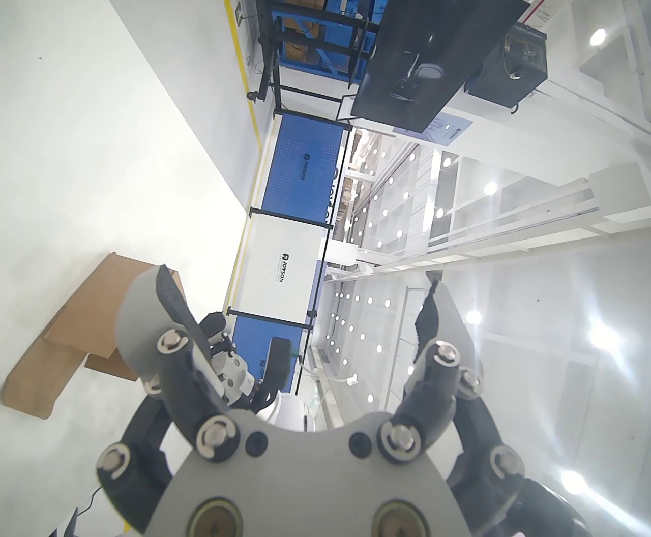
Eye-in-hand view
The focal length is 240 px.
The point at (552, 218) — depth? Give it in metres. 3.30 metres
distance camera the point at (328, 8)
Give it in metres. 2.00 metres
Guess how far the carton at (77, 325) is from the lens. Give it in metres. 0.23 metres
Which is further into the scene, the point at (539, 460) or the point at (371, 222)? the point at (371, 222)
